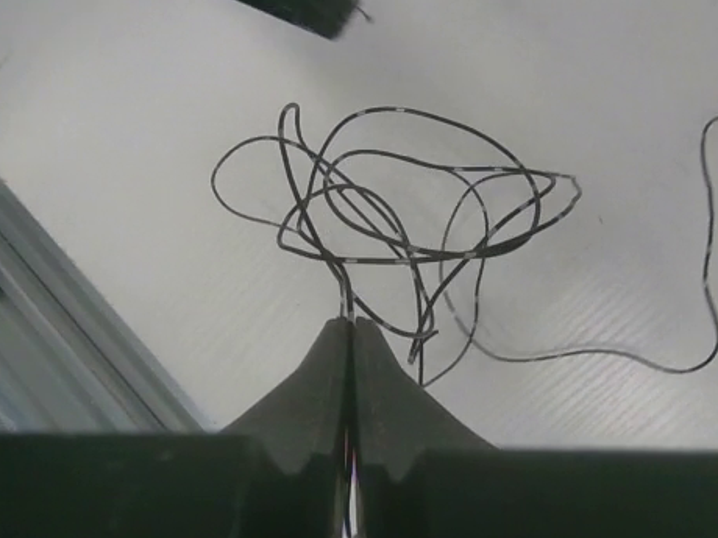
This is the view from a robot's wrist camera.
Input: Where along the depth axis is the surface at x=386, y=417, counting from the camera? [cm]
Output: 8.7
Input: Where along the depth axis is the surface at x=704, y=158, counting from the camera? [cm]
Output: 30.0
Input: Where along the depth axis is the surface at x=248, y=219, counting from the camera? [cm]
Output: 34.6
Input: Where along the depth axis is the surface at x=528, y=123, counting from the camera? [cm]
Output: 31.7
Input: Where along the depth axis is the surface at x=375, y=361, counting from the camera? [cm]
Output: 11.4
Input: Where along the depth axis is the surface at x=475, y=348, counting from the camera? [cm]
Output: 32.0
